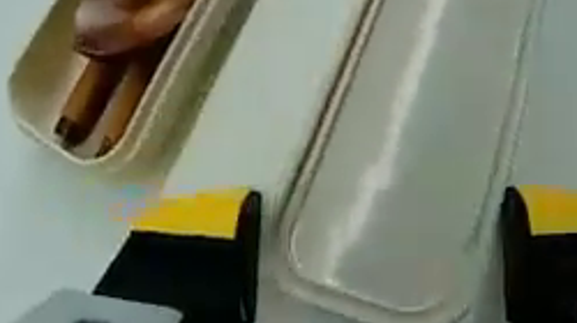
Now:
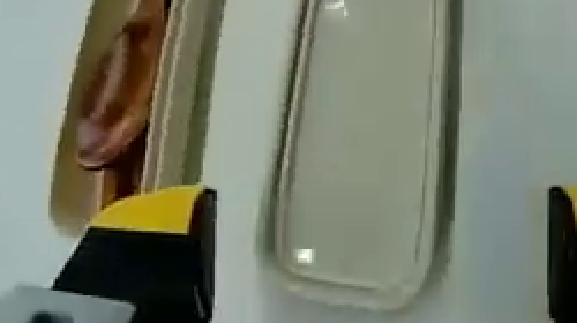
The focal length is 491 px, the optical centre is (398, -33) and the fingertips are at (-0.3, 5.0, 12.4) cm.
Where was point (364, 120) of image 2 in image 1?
[419, 119]
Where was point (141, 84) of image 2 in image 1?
out of view
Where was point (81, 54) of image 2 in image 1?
out of view
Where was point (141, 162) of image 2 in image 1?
[147, 68]
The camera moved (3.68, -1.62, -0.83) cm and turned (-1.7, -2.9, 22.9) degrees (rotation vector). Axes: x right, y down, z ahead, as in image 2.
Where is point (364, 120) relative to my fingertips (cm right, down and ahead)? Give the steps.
Same point in image 1: (419, 119)
Lens distortion: small
With the camera's turn undone = (419, 119) rotated by (1.7, 2.9, -22.9) degrees = (498, 80)
Disparity in x = 498 - 364 = 134 px
Pixels from centre = 498 - 398 = 100 px
Depth = (focal length * move right - pixels from centre * move ahead) / disparity = (491 * 3.68 - 100 * (-0.83)) / 134 = (1806.88 - (-83)) / 134 = 1889.88 / 134 = 14.1 cm
Right of the camera ≈ -1.0 cm
Down from the camera ≈ 4.6 cm
Offset = (right, down, depth) - fingertips = (-1.0, 4.6, 14.1) - (-0.3, 5.0, 12.4) = (-0.7, -0.4, 1.7) cm
If I closed now, would that point be between the fingertips? no
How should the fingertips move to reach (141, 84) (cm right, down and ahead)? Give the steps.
Same point in image 1: out of view, so can't triangulate
Estimated depth ≈ 15.0 cm
Right of the camera ≈ -8.9 cm
Down from the camera ≈ 4.0 cm
Offset = (right, down, depth) - fingertips = (-8.9, 4.0, 15.0) - (-0.3, 5.0, 12.4) = (-8.6, -1.0, 2.6) cm
If I closed now, would that point be between the fingertips? no
